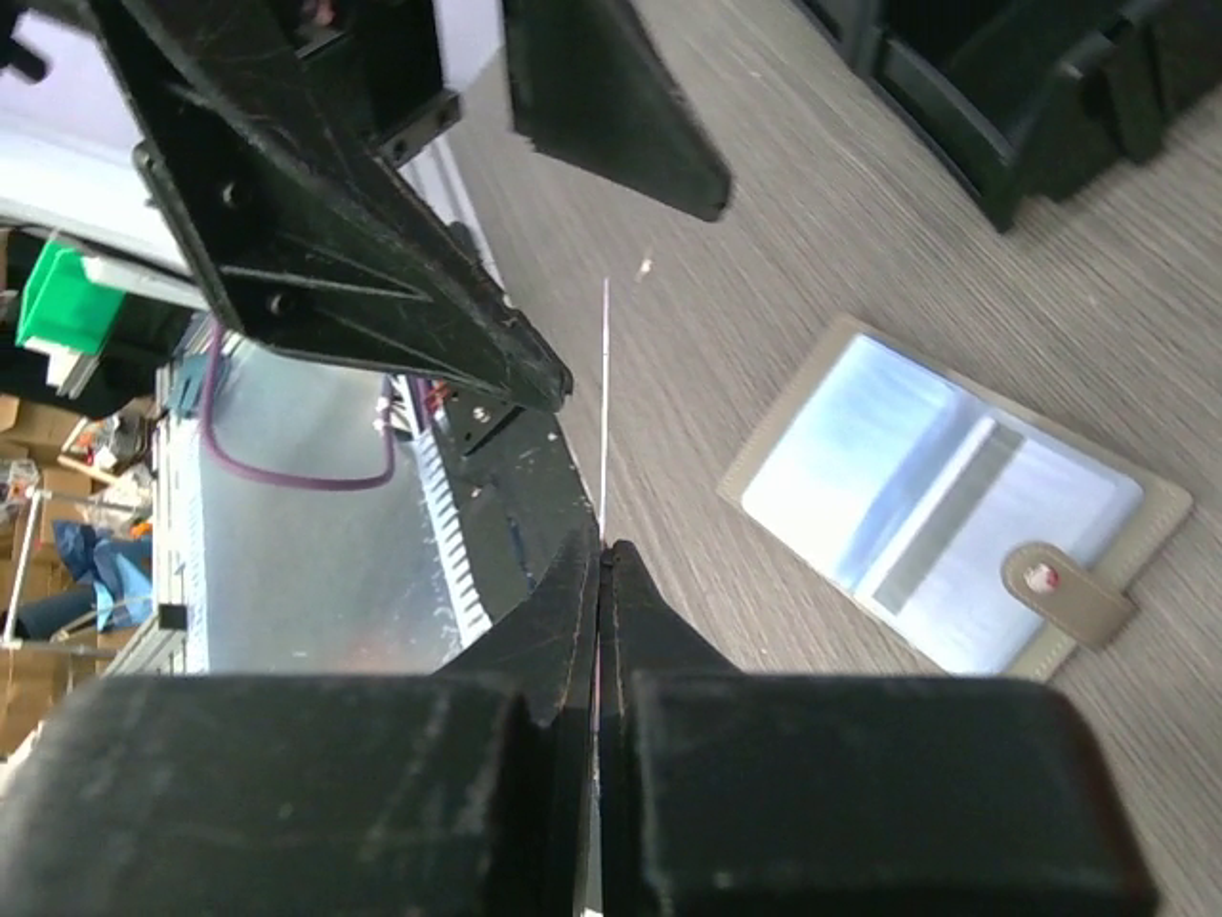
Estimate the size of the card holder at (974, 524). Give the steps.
True size: about 16.2 cm
Edges: (762, 422), (1131, 614)
Size in pixels = sqrt((1131 - 762)^2 + (614 - 422)^2) = 416 px
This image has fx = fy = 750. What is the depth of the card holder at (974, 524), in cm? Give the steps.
Depth = focal length * true size / size in pixels = 750 * 16.2 / 416 = 29.2 cm
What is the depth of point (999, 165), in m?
0.28
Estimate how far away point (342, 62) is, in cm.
17.9
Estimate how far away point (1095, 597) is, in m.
0.24
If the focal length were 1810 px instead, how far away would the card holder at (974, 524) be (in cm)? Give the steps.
Depth = focal length * true size / size in pixels = 1810 * 16.2 / 416 = 70.5 cm
